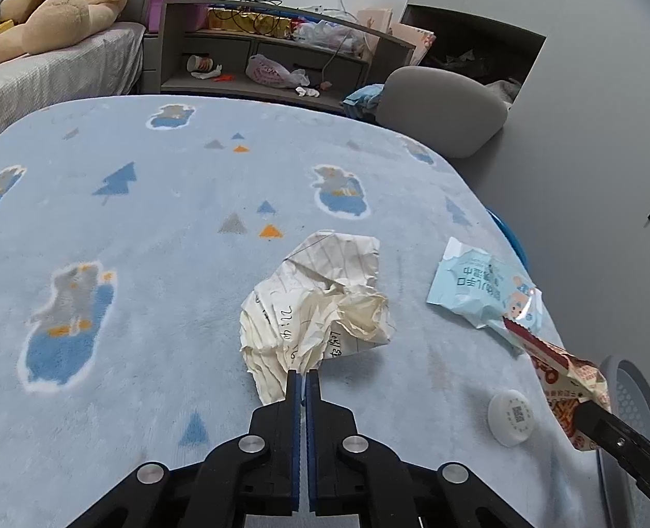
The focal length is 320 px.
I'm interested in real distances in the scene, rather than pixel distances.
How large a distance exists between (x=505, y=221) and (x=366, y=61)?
905 mm

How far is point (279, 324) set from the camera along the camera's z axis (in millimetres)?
132

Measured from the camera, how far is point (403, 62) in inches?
36.08

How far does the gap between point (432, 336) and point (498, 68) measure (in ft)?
4.625

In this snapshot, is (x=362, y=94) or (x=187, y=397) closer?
(x=187, y=397)

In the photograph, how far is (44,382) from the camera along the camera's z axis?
0.337 ft

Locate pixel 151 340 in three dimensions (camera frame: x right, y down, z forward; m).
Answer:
(-0.088, 0.037, 0.141)

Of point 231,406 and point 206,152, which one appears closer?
point 231,406

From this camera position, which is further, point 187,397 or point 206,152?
point 206,152

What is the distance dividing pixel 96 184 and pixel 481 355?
0.331 meters

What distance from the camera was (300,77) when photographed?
949mm

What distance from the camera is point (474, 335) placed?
0.216 meters

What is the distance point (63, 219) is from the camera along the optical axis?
175 mm

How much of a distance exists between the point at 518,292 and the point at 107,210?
0.323 metres

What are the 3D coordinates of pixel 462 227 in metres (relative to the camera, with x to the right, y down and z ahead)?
(0.151, -0.043, 0.327)

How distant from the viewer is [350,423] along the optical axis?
0.280 ft

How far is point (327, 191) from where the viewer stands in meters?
0.285

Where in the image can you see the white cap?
[512,417]

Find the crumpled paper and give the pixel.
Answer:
(324, 302)
